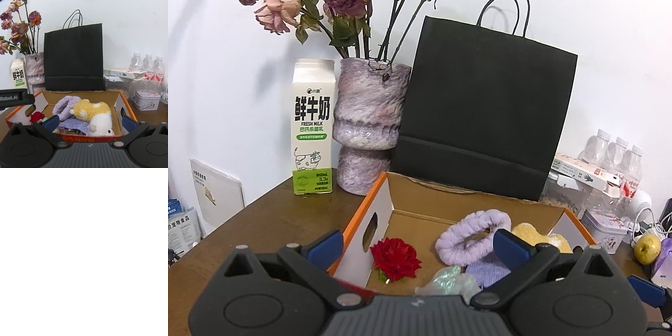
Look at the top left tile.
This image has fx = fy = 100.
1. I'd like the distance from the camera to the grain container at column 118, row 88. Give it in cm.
Around 36.4 centimetres.
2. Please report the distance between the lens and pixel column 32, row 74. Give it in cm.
Around 39.8 centimetres.
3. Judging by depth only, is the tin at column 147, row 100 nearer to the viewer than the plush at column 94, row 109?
Nope.
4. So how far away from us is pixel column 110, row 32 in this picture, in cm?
Around 39.8 centimetres.
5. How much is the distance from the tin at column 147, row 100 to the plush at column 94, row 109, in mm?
Around 226 millimetres.
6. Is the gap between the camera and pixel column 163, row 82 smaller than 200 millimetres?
Nope.
